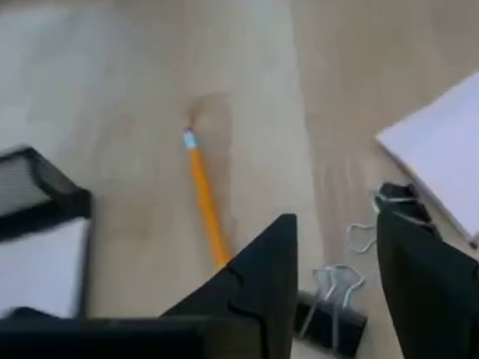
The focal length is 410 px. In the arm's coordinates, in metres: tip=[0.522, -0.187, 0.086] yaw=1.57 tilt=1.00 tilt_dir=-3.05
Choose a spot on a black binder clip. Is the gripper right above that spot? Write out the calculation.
Black binder clip: at (329, 309)
Where the gripper would land: (348, 309)
Error right in the picture: about -0.008 m
Error up in the picture: about 0.000 m
Picture right, in the arm's axes = (cos(yaw), sin(yaw)) = (cos(1.57), sin(1.57)) = (0.001, 1.000)
Picture up, in the arm's axes = (-sin(yaw), cos(yaw)) = (-1.000, 0.001)
Move = error right * picture right + error up * picture up = -0.008 * (0.001, 1.000) + 0.000 * (-1.000, 0.001) = (0.000, -0.008) m
Target = tip + move = (0.522, -0.187) + (0.000, -0.008) = (0.522, -0.195) m
Distance to move = sqrt(0.000^2 + (-0.008)^2) = 0.008 m
Lined up (within 0.02 m)? 0.008 < 0.02, so yes
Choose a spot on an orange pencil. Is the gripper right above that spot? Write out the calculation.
Orange pencil: at (205, 198)
Where the gripper would land: (348, 309)
Error right in the picture: about -0.072 m
Error up in the picture: about 0.062 m
Picture right, in the arm's axes = (cos(yaw), sin(yaw)) = (cos(1.57), sin(1.57)) = (0.001, 1.000)
Picture up, in the arm's axes = (-sin(yaw), cos(yaw)) = (-1.000, 0.001)
Move = error right * picture right + error up * picture up = -0.072 * (0.001, 1.000) + 0.062 * (-1.000, 0.001) = (-0.062, -0.072) m
Target = tip + move = (0.522, -0.187) + (-0.062, -0.072) = (0.460, -0.259) m
Distance to move = sqrt((-0.062)^2 + (-0.072)^2) = 0.095 m
Lined up (within 0.02 m)? 0.095 >= 0.02, so no
